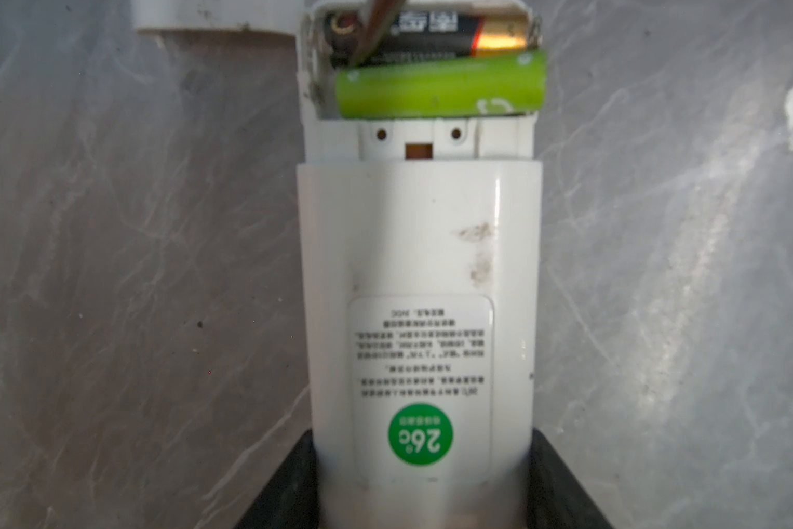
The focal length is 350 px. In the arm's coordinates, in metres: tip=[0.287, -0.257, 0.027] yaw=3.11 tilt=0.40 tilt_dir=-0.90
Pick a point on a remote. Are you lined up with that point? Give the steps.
Remote: pixel (419, 237)
Where the gripper would land: (420, 453)
Error right in the picture ≈ 0.002 m
Error up in the picture ≈ 0.057 m
Picture right, in the arm's axes = (cos(yaw), sin(yaw)) = (cos(3.11), sin(3.11)) = (-1.000, 0.032)
Picture up, in the arm's axes = (-sin(yaw), cos(yaw)) = (-0.032, -1.000)
Move = error right × picture right + error up × picture up = 0.002 × (-1.000, 0.032) + 0.057 × (-0.032, -1.000) = (-0.004, -0.057) m
Target = tip + move = (0.287, -0.257) + (-0.004, -0.057) = (0.283, -0.314) m
Distance to move = √((-0.004)² + (-0.057)²) = 0.057 m
Lined up (within 0.02 m)? 0.057 ≥ 0.02, so no
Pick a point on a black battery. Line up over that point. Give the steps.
Black battery: pixel (424, 47)
Where the gripper would land: (420, 453)
Error right in the picture ≈ 0.002 m
Error up in the picture ≈ 0.093 m
Picture right, in the arm's axes = (cos(yaw), sin(yaw)) = (cos(3.11), sin(3.11)) = (-1.000, 0.032)
Picture up, in the arm's axes = (-sin(yaw), cos(yaw)) = (-0.032, -1.000)
Move = error right × picture right + error up × picture up = 0.002 × (-1.000, 0.032) + 0.093 × (-0.032, -1.000) = (-0.005, -0.093) m
Target = tip + move = (0.287, -0.257) + (-0.005, -0.093) = (0.282, -0.350) m
Distance to move = √((-0.005)² + (-0.093)²) = 0.093 m
Lined up before moving (within 0.02 m)? 0.093 ≥ 0.02, so no
